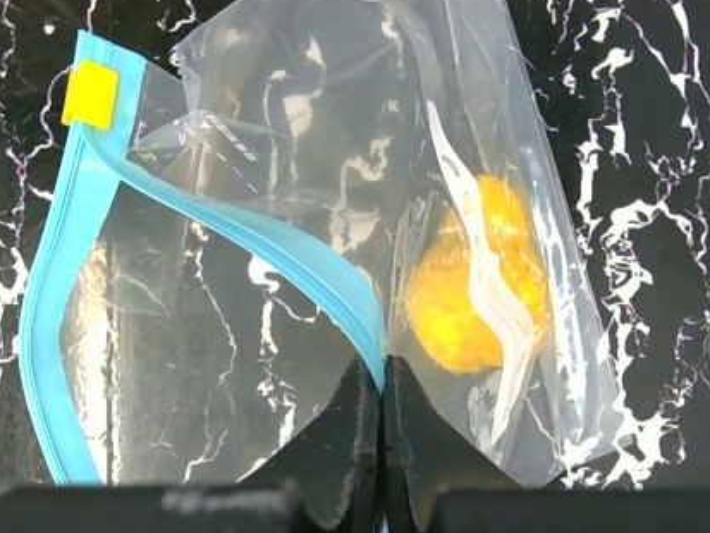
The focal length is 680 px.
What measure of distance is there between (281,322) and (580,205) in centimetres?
16.0

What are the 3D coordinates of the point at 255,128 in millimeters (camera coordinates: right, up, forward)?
(-47, 66, 325)

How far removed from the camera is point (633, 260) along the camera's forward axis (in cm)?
33.5

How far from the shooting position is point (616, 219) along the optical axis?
1.094 ft

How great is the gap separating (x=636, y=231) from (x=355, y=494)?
29.7cm

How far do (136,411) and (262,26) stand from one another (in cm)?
19.5

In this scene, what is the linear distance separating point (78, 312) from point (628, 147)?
0.282 metres

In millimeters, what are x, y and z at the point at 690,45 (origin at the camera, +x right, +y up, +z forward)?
(168, 111, 330)

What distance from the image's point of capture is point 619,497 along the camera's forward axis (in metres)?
0.033

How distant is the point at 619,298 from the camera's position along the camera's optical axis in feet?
1.100

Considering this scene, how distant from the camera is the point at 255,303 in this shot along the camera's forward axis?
0.331 m

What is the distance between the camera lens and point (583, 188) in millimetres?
332

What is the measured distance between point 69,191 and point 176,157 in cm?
15.8

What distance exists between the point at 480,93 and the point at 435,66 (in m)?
0.025

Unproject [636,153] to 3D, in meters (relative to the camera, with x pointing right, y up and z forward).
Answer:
(0.142, 0.057, 0.332)

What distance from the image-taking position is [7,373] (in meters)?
0.330

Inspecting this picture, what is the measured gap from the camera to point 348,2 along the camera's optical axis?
325mm

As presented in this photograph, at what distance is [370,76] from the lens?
12.85 inches
